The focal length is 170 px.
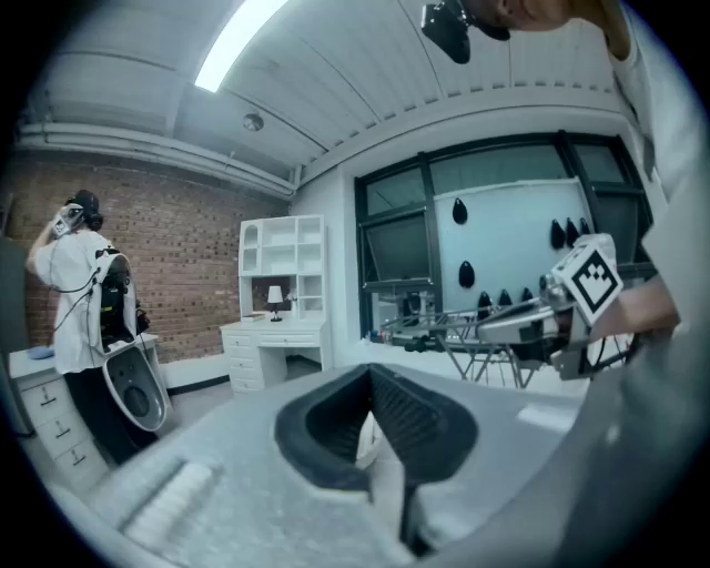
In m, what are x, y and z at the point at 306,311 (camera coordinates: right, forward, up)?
(-0.688, 1.925, -0.344)

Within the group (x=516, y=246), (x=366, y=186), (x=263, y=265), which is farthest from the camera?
(x=366, y=186)

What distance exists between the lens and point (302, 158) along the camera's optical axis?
6.389 feet

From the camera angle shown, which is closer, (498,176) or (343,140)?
(498,176)

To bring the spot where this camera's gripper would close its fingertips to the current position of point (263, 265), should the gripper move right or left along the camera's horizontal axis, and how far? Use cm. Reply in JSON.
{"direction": "left", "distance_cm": 113.8}

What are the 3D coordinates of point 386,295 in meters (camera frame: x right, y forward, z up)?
(0.277, 2.103, -0.168)

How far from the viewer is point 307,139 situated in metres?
1.625

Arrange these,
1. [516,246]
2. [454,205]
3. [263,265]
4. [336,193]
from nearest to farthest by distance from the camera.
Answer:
[516,246] < [454,205] < [263,265] < [336,193]

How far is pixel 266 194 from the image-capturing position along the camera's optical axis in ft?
7.054

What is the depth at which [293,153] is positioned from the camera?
1834 millimetres

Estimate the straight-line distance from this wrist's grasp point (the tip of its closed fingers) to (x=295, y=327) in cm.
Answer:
148.7

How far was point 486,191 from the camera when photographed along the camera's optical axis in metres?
1.331

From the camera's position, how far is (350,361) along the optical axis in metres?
1.810

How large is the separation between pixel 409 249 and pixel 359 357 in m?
1.354

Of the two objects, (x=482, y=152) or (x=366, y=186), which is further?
(x=366, y=186)

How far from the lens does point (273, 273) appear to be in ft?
5.639

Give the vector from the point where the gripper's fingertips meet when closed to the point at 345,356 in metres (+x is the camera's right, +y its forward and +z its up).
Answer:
(-0.229, 1.739, -0.809)

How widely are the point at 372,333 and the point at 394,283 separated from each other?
0.731 metres

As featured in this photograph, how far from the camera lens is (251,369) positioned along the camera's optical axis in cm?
130.9

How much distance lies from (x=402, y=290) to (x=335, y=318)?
2.727 feet

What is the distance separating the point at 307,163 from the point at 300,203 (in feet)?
1.997

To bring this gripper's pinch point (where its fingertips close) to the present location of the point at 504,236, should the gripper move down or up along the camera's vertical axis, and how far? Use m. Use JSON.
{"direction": "up", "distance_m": 0.477}

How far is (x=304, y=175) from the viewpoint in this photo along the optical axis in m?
2.153

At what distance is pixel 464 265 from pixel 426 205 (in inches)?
28.00

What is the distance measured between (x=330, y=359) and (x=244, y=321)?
41.18 inches

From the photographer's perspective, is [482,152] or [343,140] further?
[343,140]

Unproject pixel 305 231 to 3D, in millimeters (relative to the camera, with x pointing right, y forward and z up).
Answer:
(-714, 1928, 619)
